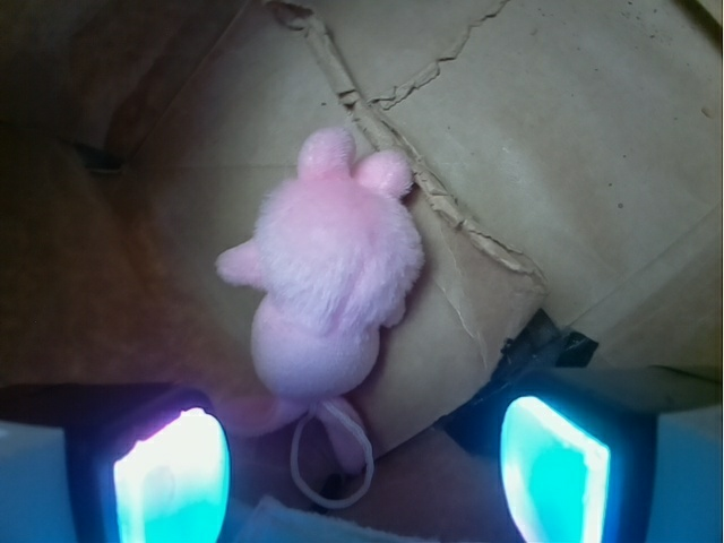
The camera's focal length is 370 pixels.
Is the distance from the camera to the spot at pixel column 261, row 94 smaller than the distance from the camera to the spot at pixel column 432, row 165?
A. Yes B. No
B

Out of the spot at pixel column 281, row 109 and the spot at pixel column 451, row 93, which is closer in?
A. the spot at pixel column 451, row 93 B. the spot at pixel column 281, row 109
A

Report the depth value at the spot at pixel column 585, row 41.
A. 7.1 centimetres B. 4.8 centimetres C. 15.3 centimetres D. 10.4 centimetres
D

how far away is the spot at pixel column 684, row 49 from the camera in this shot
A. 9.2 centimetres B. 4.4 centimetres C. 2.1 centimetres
A

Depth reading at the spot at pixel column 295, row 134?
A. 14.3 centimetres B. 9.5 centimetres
A

